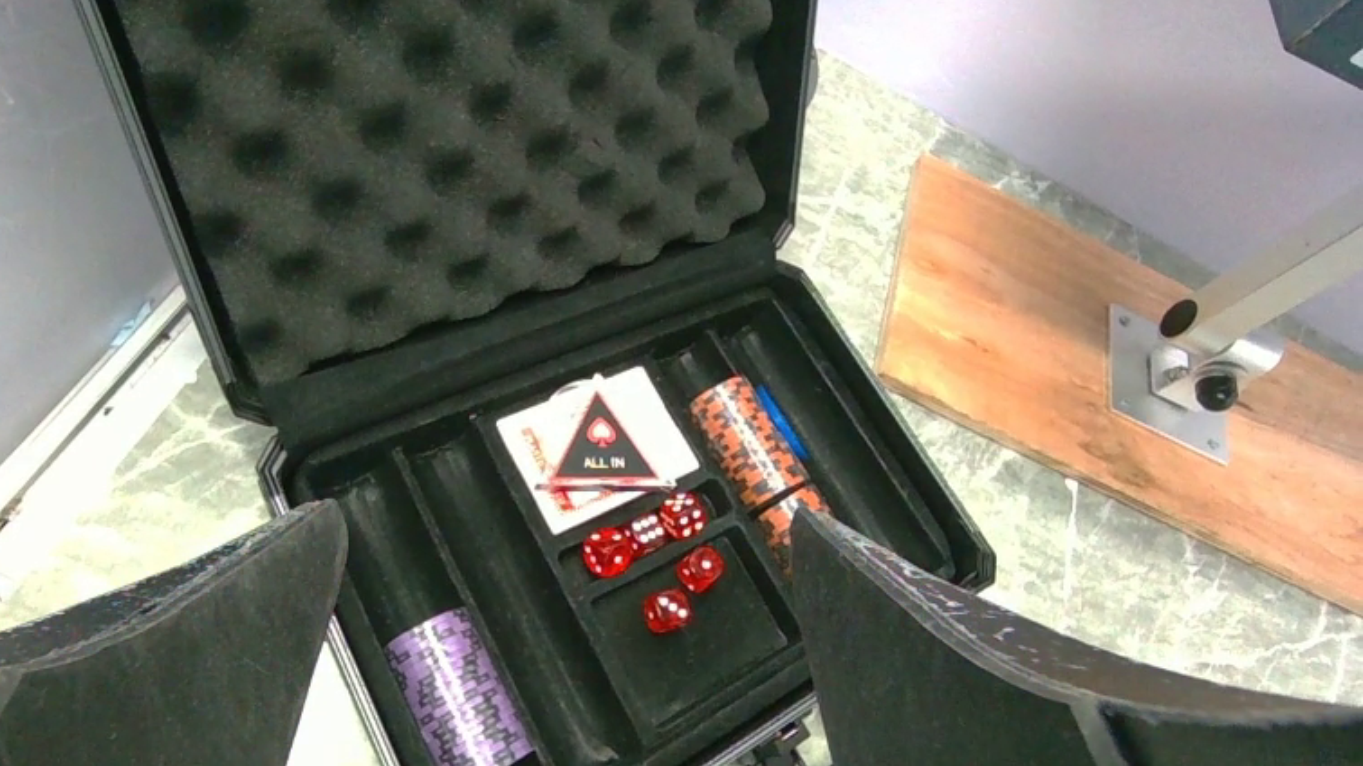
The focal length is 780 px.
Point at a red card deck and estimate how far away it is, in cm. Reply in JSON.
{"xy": [560, 504], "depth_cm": 38.8}
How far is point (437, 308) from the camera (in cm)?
37.1
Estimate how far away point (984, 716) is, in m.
0.075
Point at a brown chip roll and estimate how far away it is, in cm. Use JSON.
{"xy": [744, 445], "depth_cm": 41.2}
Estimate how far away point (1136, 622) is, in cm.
48.6
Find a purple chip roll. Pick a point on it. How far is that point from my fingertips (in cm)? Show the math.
Where the fingertips would meet: at (563, 523), depth ≈ 14.9 cm
Purple chip roll: at (459, 698), depth ≈ 31.9 cm
Forward = object depth - fingertip depth = 31.9 - 14.9 = 17.0 cm
Right of the fingertips ≈ -5.0 cm
Down from the fingertips ≈ 9.2 cm
Distance = sqrt(forward^2 + right^2 + down^2) = sqrt(17.0^2 + (-5.0)^2 + 9.2^2) = 20.0 cm
